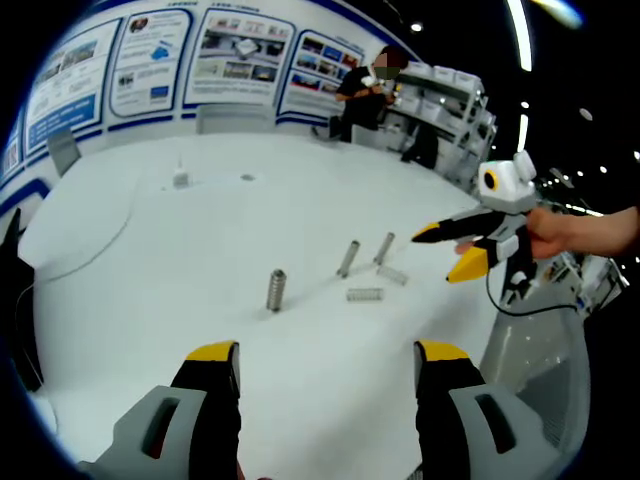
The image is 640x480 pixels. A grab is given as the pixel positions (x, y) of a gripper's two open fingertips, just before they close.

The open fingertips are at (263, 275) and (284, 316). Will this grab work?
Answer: Yes

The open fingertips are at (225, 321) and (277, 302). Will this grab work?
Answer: No

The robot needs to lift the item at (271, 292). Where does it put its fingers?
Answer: [[262, 293], [288, 293]]

